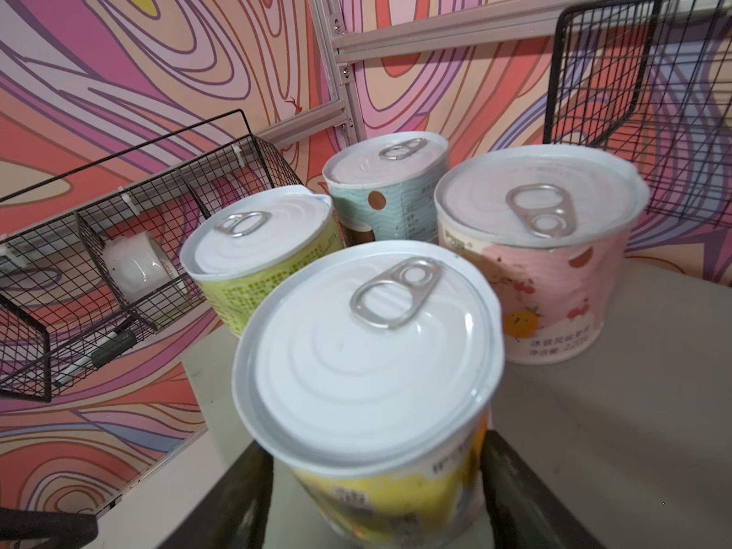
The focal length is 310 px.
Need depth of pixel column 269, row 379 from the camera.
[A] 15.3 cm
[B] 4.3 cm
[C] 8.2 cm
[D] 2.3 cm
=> C
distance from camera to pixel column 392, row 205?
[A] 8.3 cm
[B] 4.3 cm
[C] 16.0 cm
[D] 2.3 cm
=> C
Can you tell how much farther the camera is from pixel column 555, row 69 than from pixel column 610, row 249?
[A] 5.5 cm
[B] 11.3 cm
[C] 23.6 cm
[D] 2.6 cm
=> A
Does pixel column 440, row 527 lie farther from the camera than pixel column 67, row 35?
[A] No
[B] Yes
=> A
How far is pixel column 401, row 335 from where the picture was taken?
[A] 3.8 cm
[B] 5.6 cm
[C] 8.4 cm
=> C
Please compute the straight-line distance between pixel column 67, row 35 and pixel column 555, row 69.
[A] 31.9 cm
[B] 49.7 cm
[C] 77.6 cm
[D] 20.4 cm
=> B
